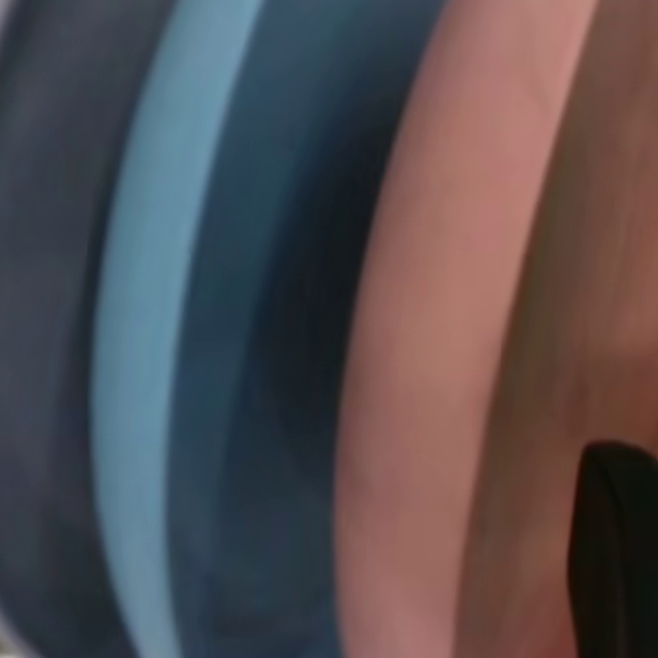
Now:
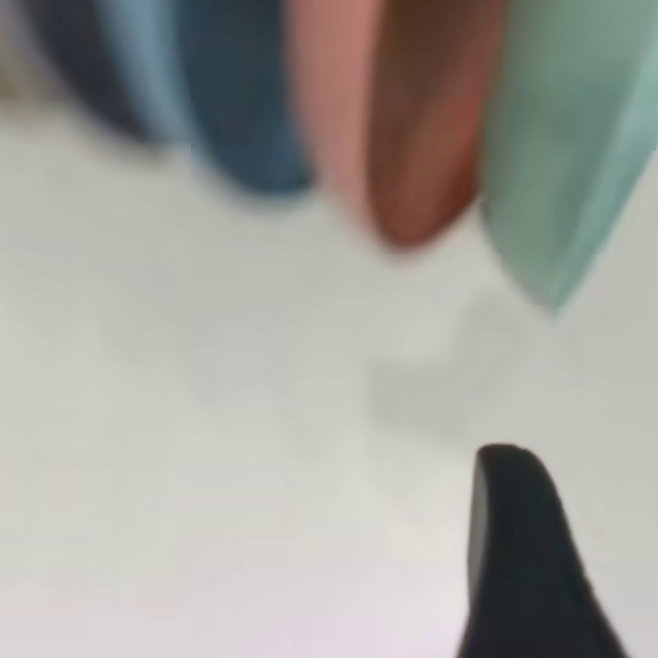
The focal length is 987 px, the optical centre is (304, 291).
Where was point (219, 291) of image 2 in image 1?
out of view
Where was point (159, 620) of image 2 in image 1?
out of view
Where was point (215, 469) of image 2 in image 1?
out of view
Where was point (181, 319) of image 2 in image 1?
out of view
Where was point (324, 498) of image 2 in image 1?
out of view
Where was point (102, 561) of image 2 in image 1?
out of view
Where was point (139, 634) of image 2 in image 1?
out of view
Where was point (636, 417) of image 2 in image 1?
out of view
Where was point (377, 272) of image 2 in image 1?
out of view
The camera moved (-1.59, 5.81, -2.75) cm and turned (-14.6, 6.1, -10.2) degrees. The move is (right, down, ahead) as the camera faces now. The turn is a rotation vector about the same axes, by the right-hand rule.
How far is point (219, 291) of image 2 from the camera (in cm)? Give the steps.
Same point in image 1: out of view, so can't triangulate
Depth by eye ≈ 36.7 cm
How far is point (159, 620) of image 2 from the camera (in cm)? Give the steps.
Same point in image 1: out of view, so can't triangulate
Depth by eye ≈ 39.2 cm
